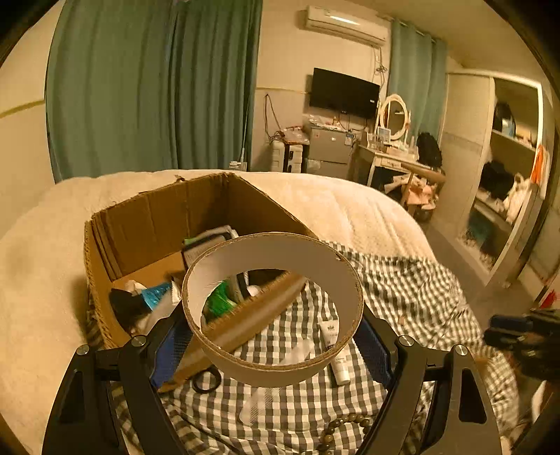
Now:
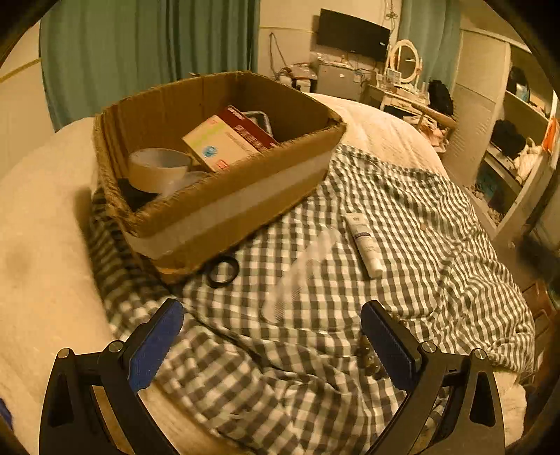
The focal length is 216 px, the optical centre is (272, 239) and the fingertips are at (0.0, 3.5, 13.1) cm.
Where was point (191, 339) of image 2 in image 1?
[182, 436]
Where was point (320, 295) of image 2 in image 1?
[289, 403]
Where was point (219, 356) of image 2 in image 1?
[204, 449]
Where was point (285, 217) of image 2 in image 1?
[263, 330]
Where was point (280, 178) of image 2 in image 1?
[256, 316]
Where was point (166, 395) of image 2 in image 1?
out of view
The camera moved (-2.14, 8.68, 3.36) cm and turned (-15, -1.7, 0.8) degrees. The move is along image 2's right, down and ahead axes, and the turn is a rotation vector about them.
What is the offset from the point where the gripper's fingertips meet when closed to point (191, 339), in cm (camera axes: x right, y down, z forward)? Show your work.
Match in image 1: (182, 436)
Lens distortion: too large to triangulate
Estimated depth ≈ 17.8 cm
Right of the camera ≈ -7.6 cm
Down from the camera ≈ 9.5 cm
From the fingertips = (right, down, depth) - fingertips = (-7.6, 9.5, 17.8) - (0.0, 3.5, 13.1) = (-7.6, 6.0, 4.7) cm
Would closing now pinch that exact spot? no
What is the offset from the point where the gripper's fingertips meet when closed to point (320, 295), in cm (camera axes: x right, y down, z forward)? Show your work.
Match in image 1: (289, 403)
Lens distortion: too large to triangulate
Estimated depth ≈ 23.8 cm
Right of the camera ≈ 5.5 cm
Down from the camera ≈ 6.4 cm
From the fingertips = (right, down, depth) - fingertips = (5.5, 6.4, 23.8) - (0.0, 3.5, 13.1) = (5.5, 2.9, 10.7) cm
Would closing now pinch that exact spot? no
